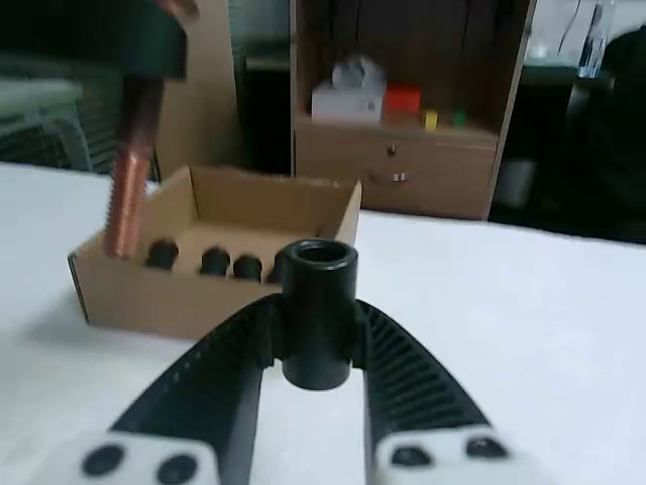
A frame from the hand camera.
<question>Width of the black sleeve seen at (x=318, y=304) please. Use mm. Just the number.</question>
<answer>20</answer>
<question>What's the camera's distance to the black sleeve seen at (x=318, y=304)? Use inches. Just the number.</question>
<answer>4.7</answer>
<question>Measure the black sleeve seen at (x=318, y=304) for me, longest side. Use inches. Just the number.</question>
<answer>1.7</answer>
